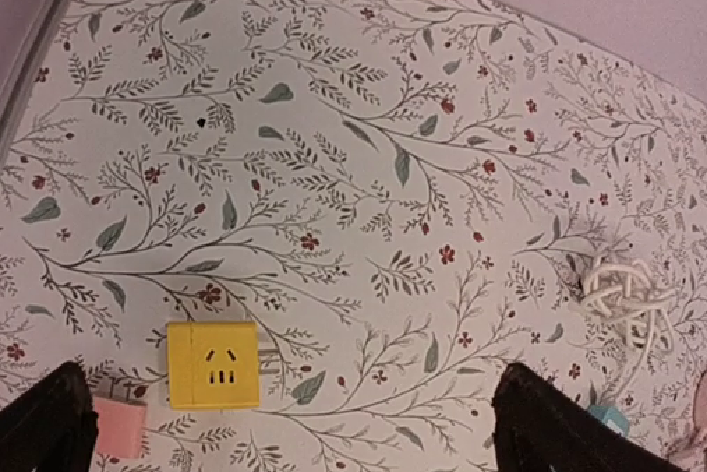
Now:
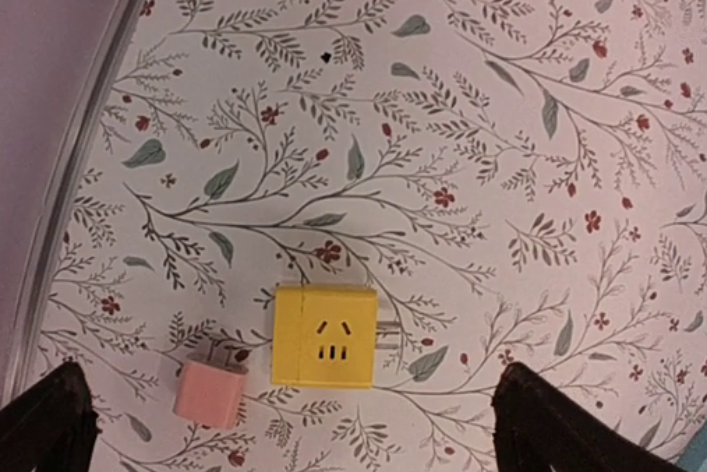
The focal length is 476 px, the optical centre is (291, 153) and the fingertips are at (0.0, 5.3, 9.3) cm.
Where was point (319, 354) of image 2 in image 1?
[210, 379]
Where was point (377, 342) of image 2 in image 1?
[260, 369]
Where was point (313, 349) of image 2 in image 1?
[204, 375]
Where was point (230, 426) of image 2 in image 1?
[136, 458]
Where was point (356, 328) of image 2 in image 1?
[240, 355]
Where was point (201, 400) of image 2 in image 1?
[107, 433]
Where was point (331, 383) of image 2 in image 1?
[223, 404]
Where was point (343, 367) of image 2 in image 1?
[232, 390]
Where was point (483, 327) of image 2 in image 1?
[355, 352]
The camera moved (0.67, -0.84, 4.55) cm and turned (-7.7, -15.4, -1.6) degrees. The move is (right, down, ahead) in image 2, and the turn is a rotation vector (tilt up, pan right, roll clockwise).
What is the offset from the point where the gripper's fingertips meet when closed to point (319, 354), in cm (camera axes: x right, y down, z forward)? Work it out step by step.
In image 1: (210, 379)
Lens distortion: too large to triangulate
Depth by eye: about 25.2 cm
Right of the camera: about 1.6 cm
Down from the camera: about 11.3 cm
Offset = (right, down, depth) - fingertips = (1.6, 11.3, 25.2) - (0.0, 5.3, 9.3) = (1.6, 6.0, 15.9) cm
Would the fingertips close on that exact spot? no
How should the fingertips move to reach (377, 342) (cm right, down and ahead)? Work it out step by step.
In image 1: (260, 369)
Lens distortion: too large to triangulate
Depth by eye: about 30.7 cm
Right of the camera: about 5.9 cm
Down from the camera: about 13.0 cm
Offset = (right, down, depth) - fingertips = (5.9, 13.0, 30.7) - (0.0, 5.3, 9.3) = (5.9, 7.7, 21.4) cm
Would the fingertips close on that exact spot? no
